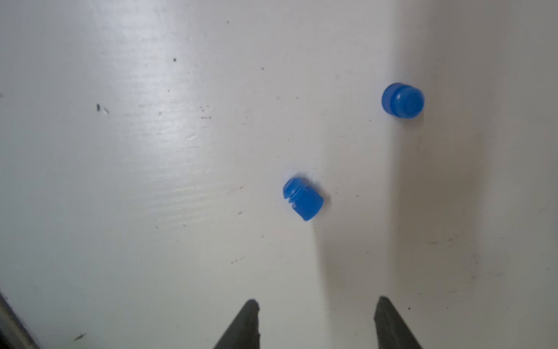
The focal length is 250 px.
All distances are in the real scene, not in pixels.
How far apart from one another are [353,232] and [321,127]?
2.76 inches

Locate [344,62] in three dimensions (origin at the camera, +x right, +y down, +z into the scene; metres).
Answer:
(0.034, -0.053, 0.124)

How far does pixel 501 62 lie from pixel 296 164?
0.127m

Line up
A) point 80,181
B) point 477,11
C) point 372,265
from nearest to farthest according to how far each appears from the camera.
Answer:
1. point 477,11
2. point 80,181
3. point 372,265

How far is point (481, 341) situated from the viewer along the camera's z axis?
0.210 meters

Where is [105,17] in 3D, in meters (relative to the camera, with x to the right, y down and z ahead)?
(-0.073, -0.063, 0.117)

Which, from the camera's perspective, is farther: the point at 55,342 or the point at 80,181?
the point at 55,342

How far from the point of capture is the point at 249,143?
0.138 m

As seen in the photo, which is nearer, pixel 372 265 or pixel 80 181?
pixel 80 181

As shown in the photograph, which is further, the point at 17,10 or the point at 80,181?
the point at 80,181

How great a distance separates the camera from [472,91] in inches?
5.10

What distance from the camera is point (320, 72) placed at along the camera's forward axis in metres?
0.125

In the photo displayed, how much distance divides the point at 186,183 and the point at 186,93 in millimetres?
45

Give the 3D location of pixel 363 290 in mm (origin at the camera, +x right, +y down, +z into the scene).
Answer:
(64, 80, 179)

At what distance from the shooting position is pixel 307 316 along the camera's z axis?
0.610 ft

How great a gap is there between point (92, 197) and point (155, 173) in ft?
0.117

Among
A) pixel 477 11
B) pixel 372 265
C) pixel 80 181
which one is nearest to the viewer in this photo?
pixel 477 11

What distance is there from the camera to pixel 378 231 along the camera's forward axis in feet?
0.529

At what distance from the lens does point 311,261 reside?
6.62 inches

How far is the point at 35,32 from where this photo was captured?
0.393ft

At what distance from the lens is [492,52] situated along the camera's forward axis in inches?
4.82

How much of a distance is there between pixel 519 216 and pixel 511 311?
0.099m

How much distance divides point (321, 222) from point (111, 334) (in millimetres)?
156
